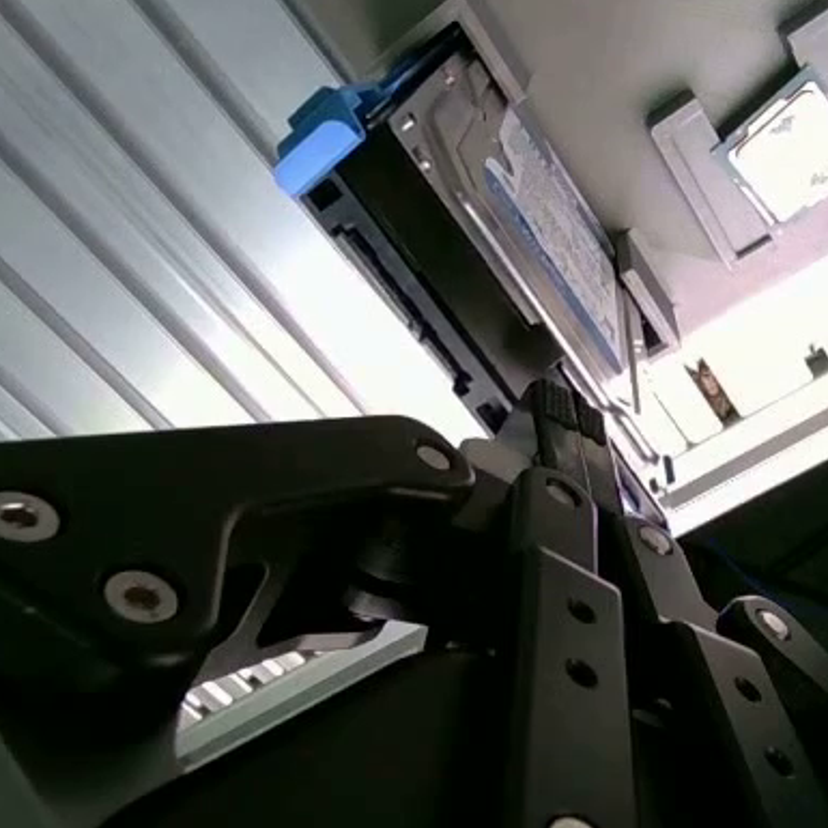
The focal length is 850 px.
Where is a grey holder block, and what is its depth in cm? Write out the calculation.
Position in the image: (682, 132)
Edge pixels: (669, 106), (747, 252)
Apparent size = sqrt((747 - 669)**2 + (252 - 106)**2) = 166 px
Actual size ~ 5.5 cm
Depth = focal length * actual size / apparent size = 850 * 5.5 / 166 = 28.2 cm
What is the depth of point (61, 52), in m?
0.286
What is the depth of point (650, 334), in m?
0.282
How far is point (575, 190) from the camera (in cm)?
28.1
